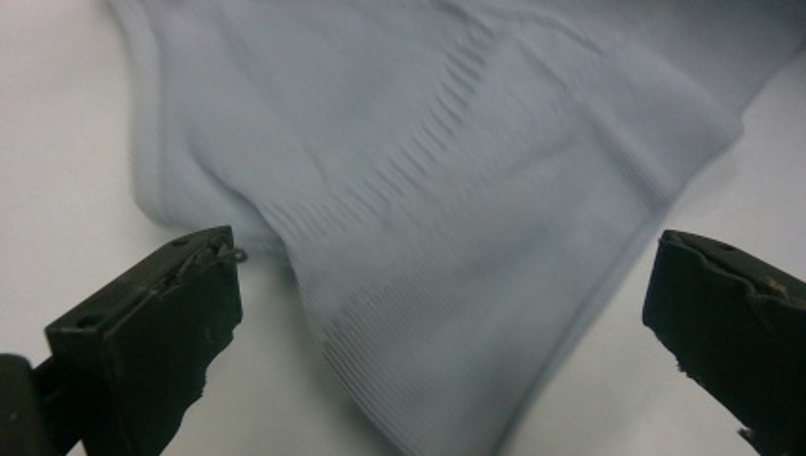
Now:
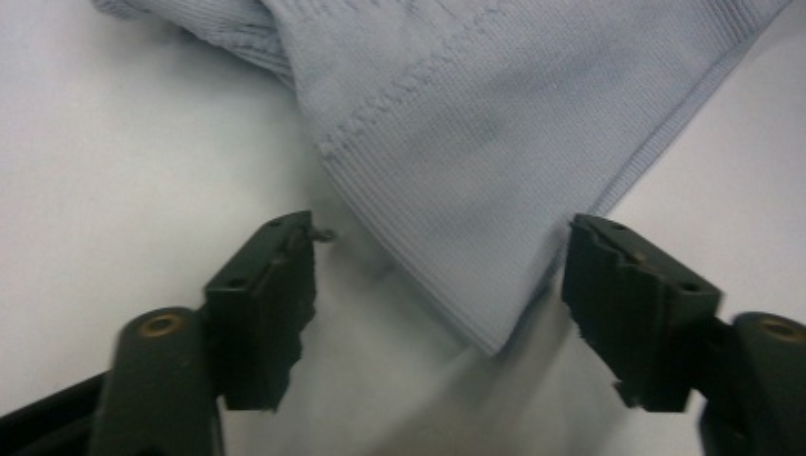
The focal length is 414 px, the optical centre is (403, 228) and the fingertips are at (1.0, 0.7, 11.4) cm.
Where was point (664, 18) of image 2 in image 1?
[590, 200]
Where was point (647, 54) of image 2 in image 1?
[579, 229]
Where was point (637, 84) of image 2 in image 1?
[575, 254]
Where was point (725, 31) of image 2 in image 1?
[642, 202]
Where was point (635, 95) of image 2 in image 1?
[574, 262]
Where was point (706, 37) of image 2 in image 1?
[627, 208]
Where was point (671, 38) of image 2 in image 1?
[599, 214]
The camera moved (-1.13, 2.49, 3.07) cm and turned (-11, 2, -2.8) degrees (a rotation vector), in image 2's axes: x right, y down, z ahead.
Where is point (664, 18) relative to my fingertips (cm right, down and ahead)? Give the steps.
Same point in image 1: (590, 200)
Lens distortion: small
With the camera's turn undone = (590, 200) rotated by (11, -2, 2.8) degrees = (581, 128)
Parallax in y = 128 - 18 = 110 px
Pixels from centre = 128 - 228 = -100 px
Depth = (focal length * move down - pixels from centre * move ahead) / parallax = (414 * 2.49 - (-100) * 3.07) / 110 = (1030.86 - (-307)) / 110 = 1337.86 / 110 = 12.2 cm
Right of the camera: about 7.8 cm
Down from the camera: about -6.3 cm
Offset = (right, down, depth) - fingertips = (7.8, -6.3, 12.2) - (1.0, 0.7, 11.4) = (6.8, -7.0, 0.8) cm
Between the fingers? no
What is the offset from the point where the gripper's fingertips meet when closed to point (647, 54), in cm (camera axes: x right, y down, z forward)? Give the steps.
Same point in image 1: (579, 229)
Lens distortion: small
With the camera's turn undone = (579, 229) rotated by (11, -2, 2.8) degrees = (567, 158)
Parallax in y = 158 - 54 = 104 px
Pixels from centre = 158 - 228 = -70 px
Depth = (focal length * move down - pixels from centre * move ahead) / parallax = (414 * 2.49 - (-70) * 3.07) / 104 = (1030.86 - (-214.9)) / 104 = 1245.76 / 104 = 12.0 cm
Right of the camera = (x - centre x) * depth / focal length = (647 - 403) * 12.0 / 414 = 7.1 cm
Down from the camera = (y - centre y) * depth / focal length = (54 - 228) * 12.0 / 414 = -5.0 cm
Offset = (right, down, depth) - fingertips = (7.1, -5.0, 12.0) - (1.0, 0.7, 11.4) = (6.1, -5.7, 0.6) cm
Between the fingers? no
